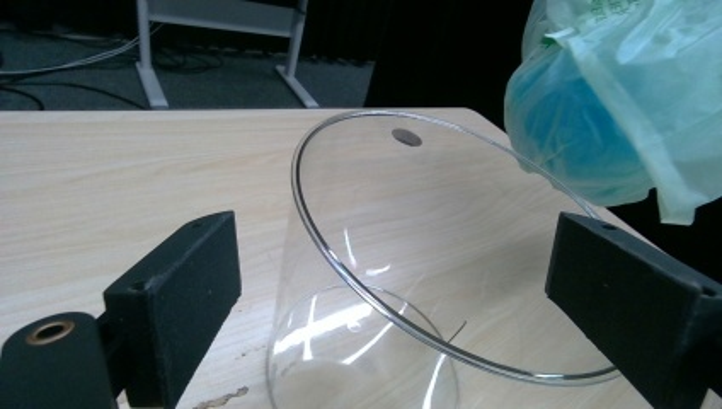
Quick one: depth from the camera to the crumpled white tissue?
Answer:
I can't answer that: there isn't a crumpled white tissue in the photo.
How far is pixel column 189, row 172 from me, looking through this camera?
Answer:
36.3cm.
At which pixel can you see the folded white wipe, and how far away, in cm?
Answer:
I can't see the folded white wipe here.
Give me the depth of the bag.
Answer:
21.9cm.
